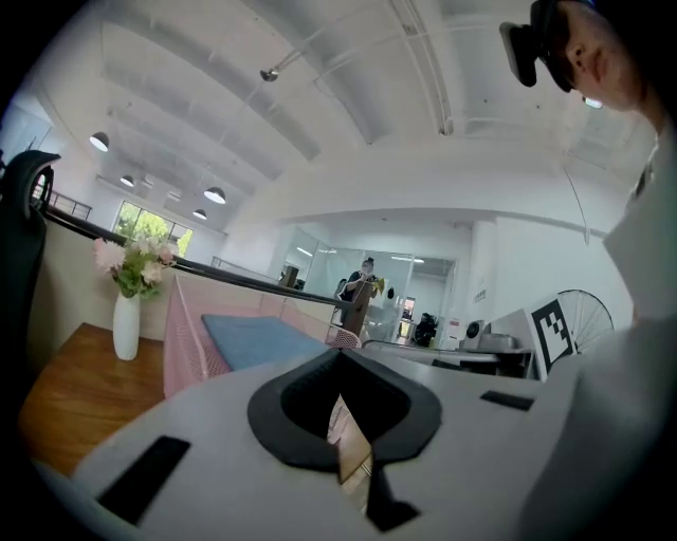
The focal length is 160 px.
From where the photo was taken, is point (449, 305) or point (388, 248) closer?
point (449, 305)

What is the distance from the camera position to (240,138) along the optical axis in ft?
8.35

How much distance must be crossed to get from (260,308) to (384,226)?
381.9 centimetres

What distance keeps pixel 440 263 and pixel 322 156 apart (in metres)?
3.43

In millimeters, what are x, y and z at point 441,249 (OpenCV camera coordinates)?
(2149, -408, 3001)

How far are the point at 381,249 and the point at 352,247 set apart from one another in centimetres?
78.3

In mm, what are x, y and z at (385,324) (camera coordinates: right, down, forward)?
(1006, 1206, 3275)

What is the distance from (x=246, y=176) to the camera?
3.74 metres

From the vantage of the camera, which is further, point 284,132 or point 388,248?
point 388,248

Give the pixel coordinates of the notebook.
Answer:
(259, 340)

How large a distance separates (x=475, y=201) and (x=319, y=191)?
221.7cm

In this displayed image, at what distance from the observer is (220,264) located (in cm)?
472.9

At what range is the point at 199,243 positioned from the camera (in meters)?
4.74

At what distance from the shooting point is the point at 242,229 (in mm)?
4590

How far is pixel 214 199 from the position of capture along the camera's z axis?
2.86 meters

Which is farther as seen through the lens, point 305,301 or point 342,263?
point 342,263

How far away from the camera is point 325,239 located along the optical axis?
4380 millimetres

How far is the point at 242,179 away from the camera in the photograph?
3.83 meters
